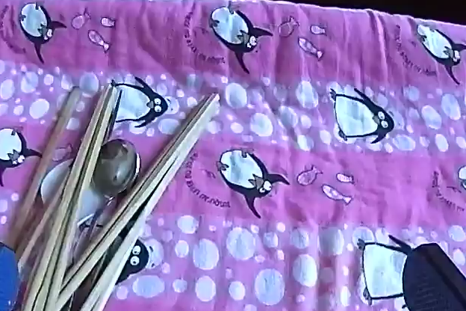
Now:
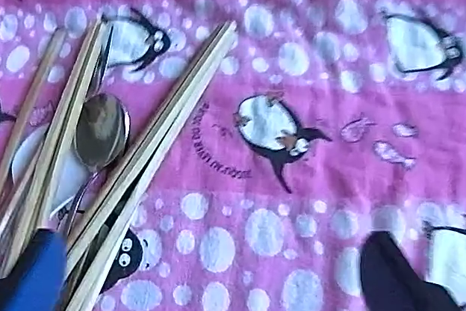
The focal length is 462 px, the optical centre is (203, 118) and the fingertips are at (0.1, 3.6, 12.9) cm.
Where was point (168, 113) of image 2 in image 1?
[167, 159]
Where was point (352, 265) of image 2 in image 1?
[306, 266]
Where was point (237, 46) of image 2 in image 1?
[219, 113]
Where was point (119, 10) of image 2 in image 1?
[125, 78]
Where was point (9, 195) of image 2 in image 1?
[39, 212]
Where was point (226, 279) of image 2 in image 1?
[213, 275]
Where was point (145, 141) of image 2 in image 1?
[149, 178]
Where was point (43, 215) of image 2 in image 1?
[71, 228]
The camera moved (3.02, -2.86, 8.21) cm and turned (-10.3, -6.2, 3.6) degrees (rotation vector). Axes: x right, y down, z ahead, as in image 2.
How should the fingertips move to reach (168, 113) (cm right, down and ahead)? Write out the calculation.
In image 1: (167, 159)
Lens distortion: small
Without the rotation = (167, 159) rotated by (10.3, 6.2, -3.6) degrees = (217, 76)
Parallax in x = 217 − 168 = 49 px
Pixels from centre = 217 − 203 = 14 px
Depth = (focal length × move right − pixels from centre × move ahead) ÷ parallax = (462 × 3.02 − 14 × 8.21) ÷ 49 = (1395.24 − 114.94) ÷ 49 = 1280.3 ÷ 49 = 26.1 cm
Right of the camera = (x − centre x) × depth ÷ focal length = (168 − 203) × 26.1 ÷ 462 = -2.0 cm
Down from the camera = (y − centre y) × depth ÷ focal length = (113 − 118) × 26.1 ÷ 462 = -0.3 cm
From the fingertips = (right, down, depth) − fingertips = (-2.0, -0.3, 26.1) − (0.1, 3.6, 12.9) = (-2.1, -3.9, 13.2) cm
Between the fingers? no
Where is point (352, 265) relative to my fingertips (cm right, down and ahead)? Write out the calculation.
In image 1: (306, 266)
Lens distortion: significant, but it mostly cancels in the depth
Without the rotation = (306, 266) rotated by (10.3, 6.2, -3.6) degrees = (361, 173)
Parallax in y = 173 − 265 = -92 px
Pixels from centre = 173 − 118 = 55 px
Depth = (focal length × move down − pixels from centre × move ahead) ÷ parallax = (462 × (-2.86) − 55 × 8.21) ÷ (-92) = (-1321.32 − 451.55) ÷ (-92) = -1772.87 ÷ (-92) = 19.3 cm
Right of the camera ≈ 6.7 cm
Down from the camera ≈ 6.6 cm
From the fingertips = (right, down, depth) − fingertips = (6.7, 6.6, 19.3) − (0.1, 3.6, 12.9) = (6.6, 3.0, 6.4) cm
Between the fingers? no
